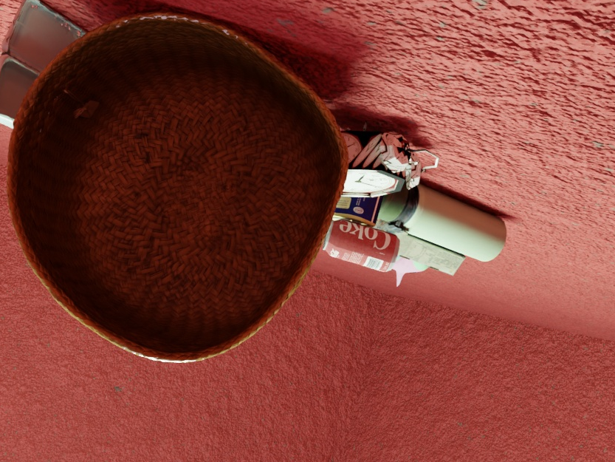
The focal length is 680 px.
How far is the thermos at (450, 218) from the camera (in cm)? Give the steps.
Edges: (384, 196), (503, 247)
Real span across the view ≈ 19.6 cm
Apparent span = √((503 - 384)² + (247 - 196)²) = 129 px
Depth = focal length · real span / apparent span = 680 · 19.6 / 129 = 103.3 cm
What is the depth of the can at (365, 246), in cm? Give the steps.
Edges: (326, 234), (397, 256)
Real span across the view ≈ 10.1 cm
Apparent span = √((397 - 326)² + (256 - 234)²) = 74 px
Depth = focal length · real span / apparent span = 680 · 10.1 / 74 = 92.8 cm
